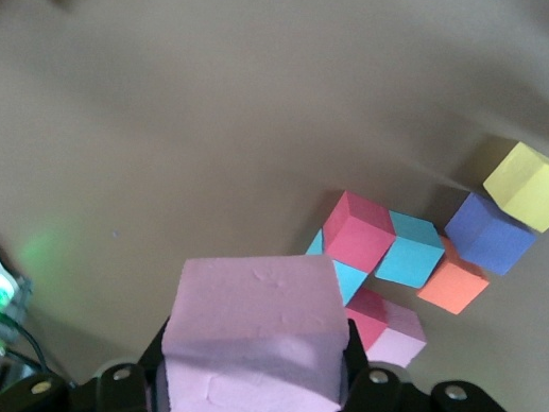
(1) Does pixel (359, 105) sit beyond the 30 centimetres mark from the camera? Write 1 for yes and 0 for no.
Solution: 1
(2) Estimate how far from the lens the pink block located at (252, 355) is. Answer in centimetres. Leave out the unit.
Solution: 12.9
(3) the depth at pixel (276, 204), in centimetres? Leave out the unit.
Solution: 51.0
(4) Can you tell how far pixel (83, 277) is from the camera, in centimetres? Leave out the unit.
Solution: 59.8
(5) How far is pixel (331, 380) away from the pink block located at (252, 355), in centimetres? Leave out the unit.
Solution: 2.7
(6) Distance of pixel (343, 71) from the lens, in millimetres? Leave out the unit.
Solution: 425
